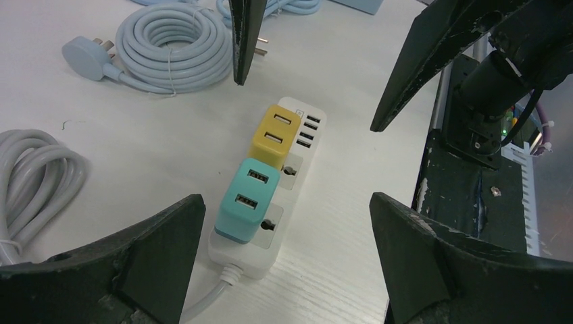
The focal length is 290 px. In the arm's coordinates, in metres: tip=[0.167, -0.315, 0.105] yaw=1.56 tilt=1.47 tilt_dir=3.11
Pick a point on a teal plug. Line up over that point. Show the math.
Teal plug: at (247, 198)
Spot straight below the gripper: (270, 241)
Error right in the image ≈ -0.019 m
Error up in the image ≈ 0.009 m
Image right, in the arm's axes = (cos(yaw), sin(yaw)) = (cos(1.56), sin(1.56)) = (0.011, 1.000)
Image up, in the arm's axes = (-sin(yaw), cos(yaw)) = (-1.000, 0.011)
Move = error right × image right + error up × image up = -0.019 × (0.011, 1.000) + 0.009 × (-1.000, 0.011) = (-0.009, -0.019) m
Goal = tip + move = (0.167, -0.315) + (-0.009, -0.019) = (0.158, -0.334) m
Length of the move = √((-0.009)² + (-0.019)²) = 0.021 m
Lined up already (within 0.02 m)? 0.021 ≥ 0.02, so no
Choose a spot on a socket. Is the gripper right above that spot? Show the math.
Socket: at (297, 177)
Spot straight below the gripper: (270, 241)
Error right in the image ≈ 0.020 m
Error up in the image ≈ 0.053 m
Image right, in the arm's axes = (cos(yaw), sin(yaw)) = (cos(1.56), sin(1.56)) = (0.011, 1.000)
Image up, in the arm's axes = (-sin(yaw), cos(yaw)) = (-1.000, 0.011)
Move = error right × image right + error up × image up = 0.020 × (0.011, 1.000) + 0.053 × (-1.000, 0.011) = (-0.053, 0.021) m
Goal = tip + move = (0.167, -0.315) + (-0.053, 0.021) = (0.114, -0.294) m
Length of the move = √((-0.053)² + 0.021²) = 0.057 m
Lined up (within 0.02 m)? 0.057 ≥ 0.02, so no
